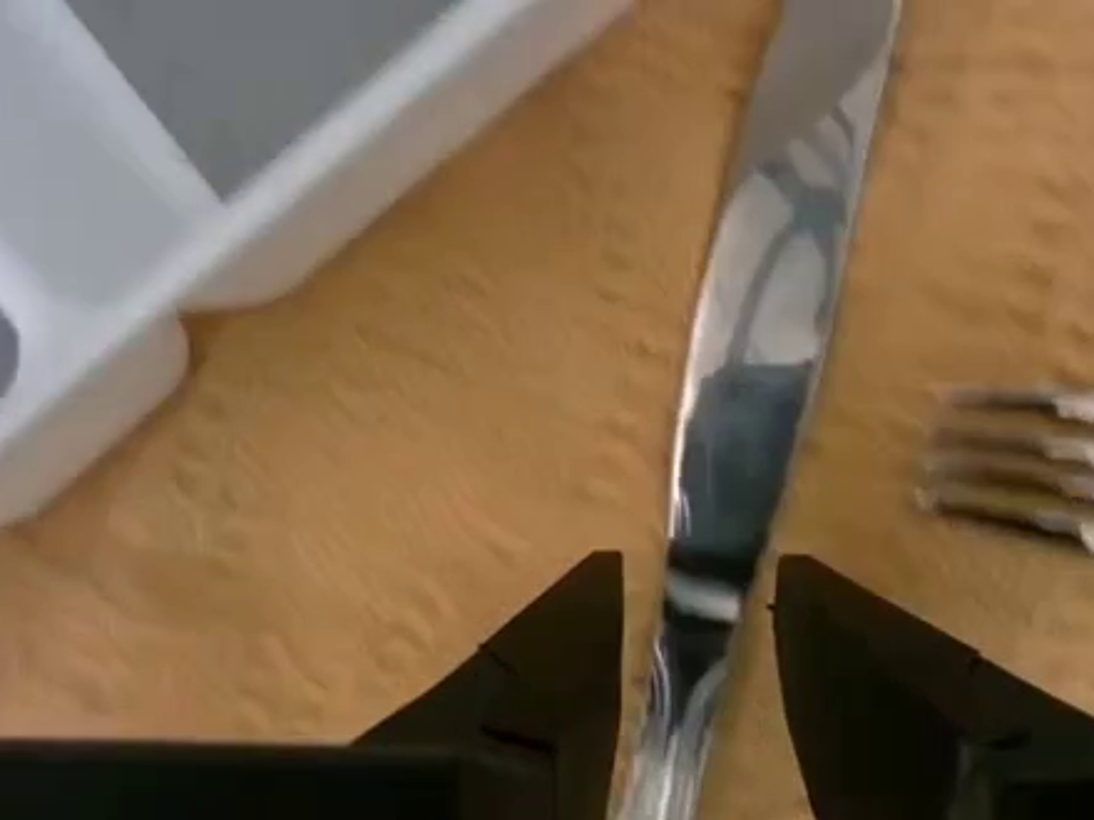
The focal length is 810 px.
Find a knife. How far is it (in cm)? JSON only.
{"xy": [796, 172], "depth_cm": 11.0}
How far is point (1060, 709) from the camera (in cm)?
6.4
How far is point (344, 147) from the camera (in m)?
0.074
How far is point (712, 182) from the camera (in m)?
0.114
